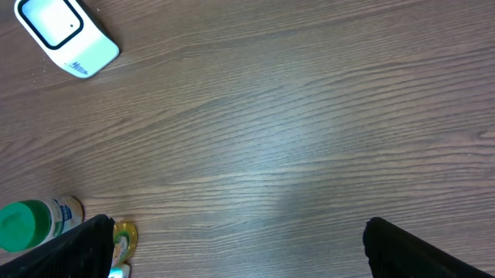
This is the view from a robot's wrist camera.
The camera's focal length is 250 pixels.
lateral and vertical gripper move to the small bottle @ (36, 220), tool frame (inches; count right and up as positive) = (-11.2, -6.7)
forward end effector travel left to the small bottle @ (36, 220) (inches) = 7.3
